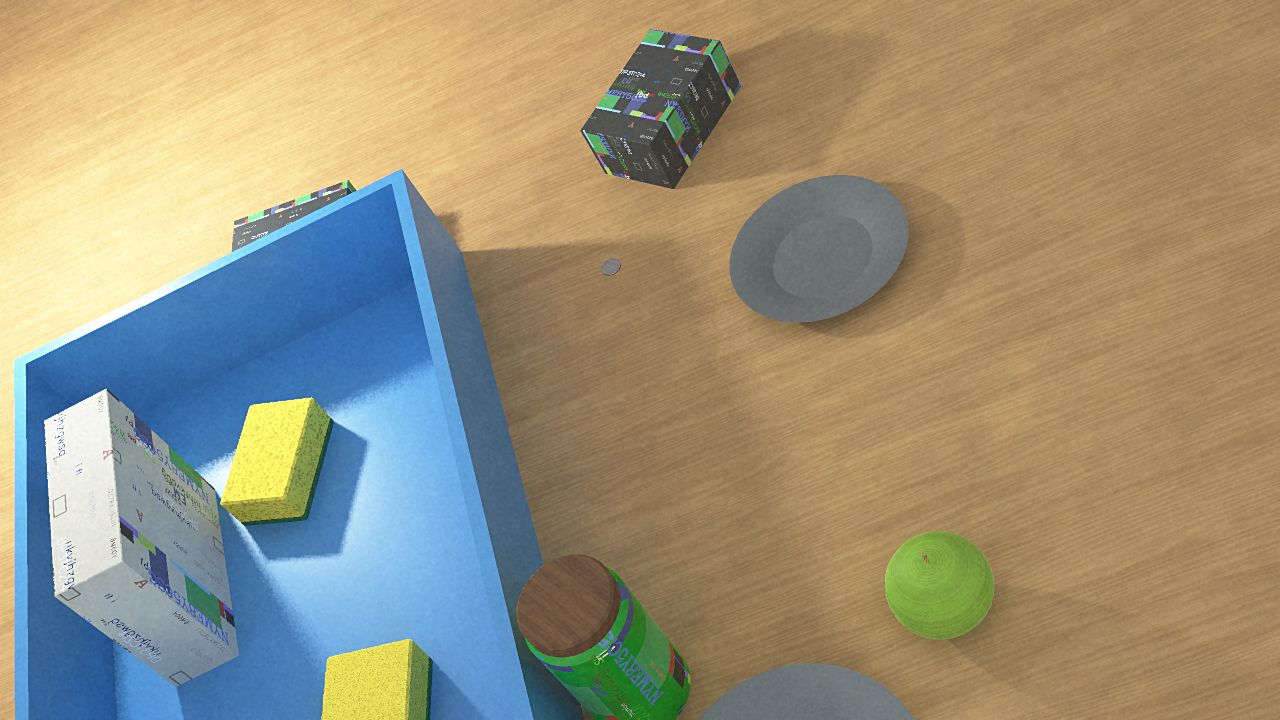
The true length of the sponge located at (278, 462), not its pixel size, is 0.1 m.
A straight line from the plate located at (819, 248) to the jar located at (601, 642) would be 0.4 m long.
